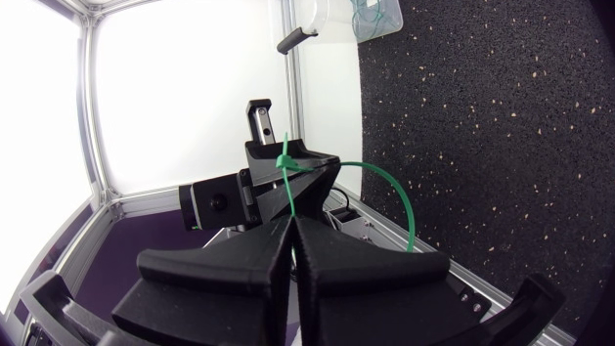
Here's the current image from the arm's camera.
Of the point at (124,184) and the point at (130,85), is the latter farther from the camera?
Nope.
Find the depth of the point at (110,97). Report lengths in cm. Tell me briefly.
Roughly 50.5 centimeters from the viewpoint.
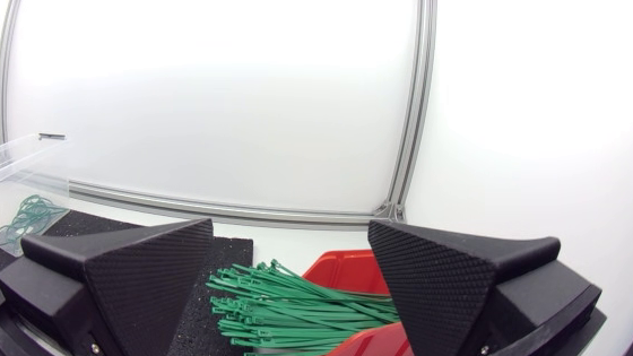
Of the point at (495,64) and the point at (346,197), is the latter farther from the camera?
Yep.
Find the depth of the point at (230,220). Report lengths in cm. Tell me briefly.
Roughly 59.2 centimeters from the viewpoint.
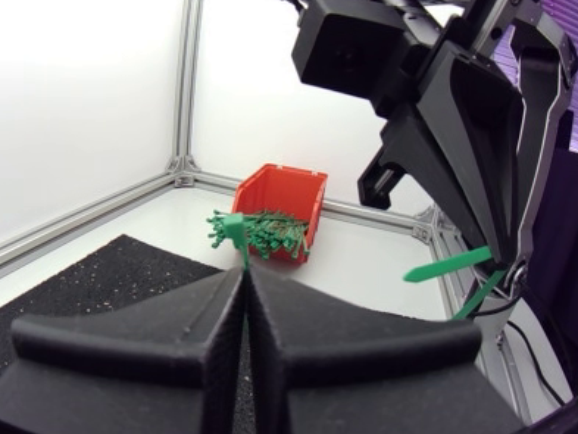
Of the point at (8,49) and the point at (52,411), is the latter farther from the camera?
Nope.
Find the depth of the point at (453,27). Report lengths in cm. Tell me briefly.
Roughly 11.8 centimeters from the viewpoint.
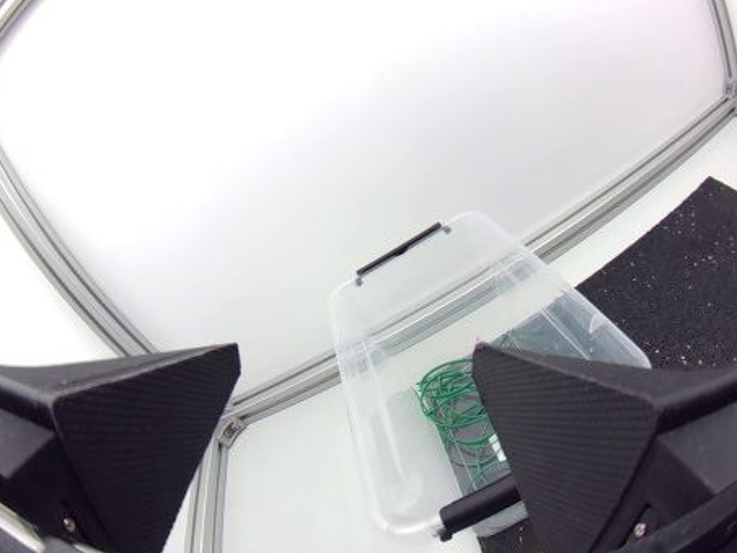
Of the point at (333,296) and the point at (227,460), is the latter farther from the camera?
Yep.
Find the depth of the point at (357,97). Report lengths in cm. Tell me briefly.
Roughly 40.8 centimeters from the viewpoint.
